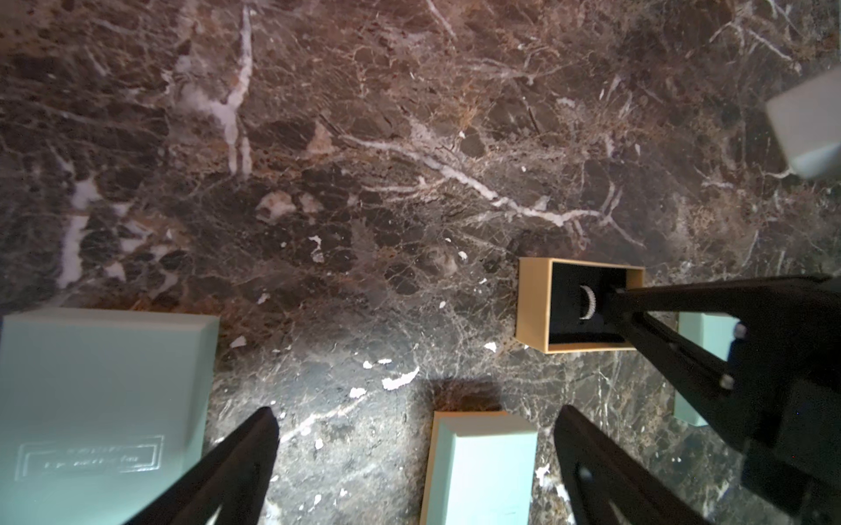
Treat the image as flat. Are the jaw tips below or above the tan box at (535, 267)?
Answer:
Below.
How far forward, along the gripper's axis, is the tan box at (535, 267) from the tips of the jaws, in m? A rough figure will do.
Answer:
Roughly 0.09 metres.
